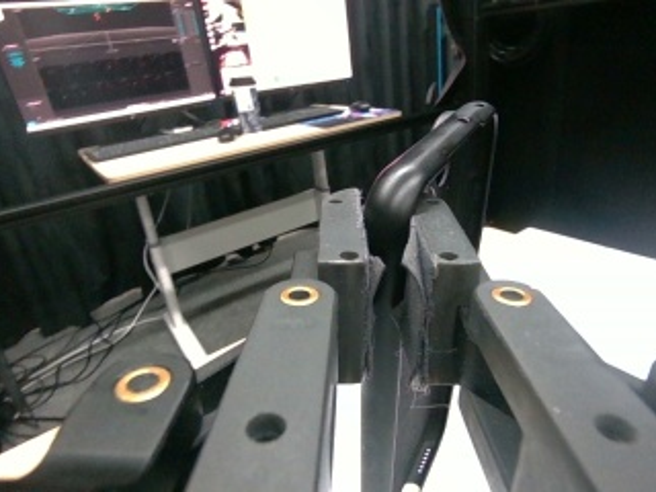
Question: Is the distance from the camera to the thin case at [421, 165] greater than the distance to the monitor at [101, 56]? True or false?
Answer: False.

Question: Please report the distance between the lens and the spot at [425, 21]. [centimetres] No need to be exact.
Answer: Roughly 252 cm.

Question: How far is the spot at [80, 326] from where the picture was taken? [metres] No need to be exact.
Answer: Roughly 2.03 m.

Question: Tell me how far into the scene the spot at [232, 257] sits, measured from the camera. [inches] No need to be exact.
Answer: Roughly 94 in.

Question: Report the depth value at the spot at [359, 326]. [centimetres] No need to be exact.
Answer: Roughly 9 cm.

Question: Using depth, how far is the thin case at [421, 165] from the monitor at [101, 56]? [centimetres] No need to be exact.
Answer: Roughly 166 cm.

